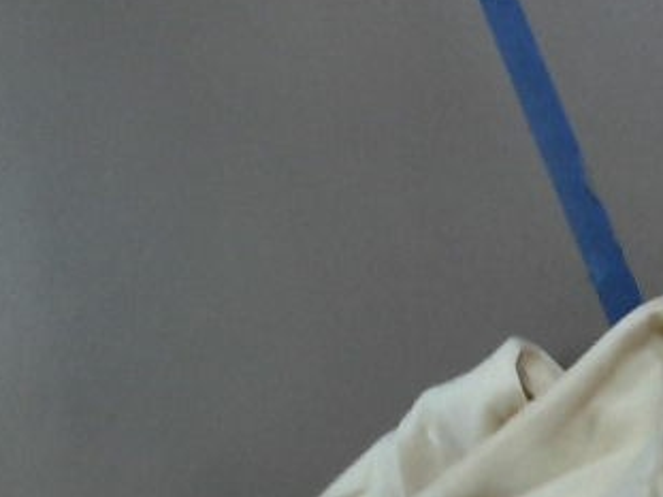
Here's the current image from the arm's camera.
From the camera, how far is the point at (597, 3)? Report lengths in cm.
25.5 centimeters.
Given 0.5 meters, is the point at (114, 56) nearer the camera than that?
Yes.
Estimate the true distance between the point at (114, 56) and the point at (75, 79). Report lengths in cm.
1.6 centimeters.
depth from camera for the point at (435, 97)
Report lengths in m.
0.272 meters.
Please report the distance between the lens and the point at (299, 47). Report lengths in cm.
29.5 centimeters.
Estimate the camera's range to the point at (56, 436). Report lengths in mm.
310 millimeters.
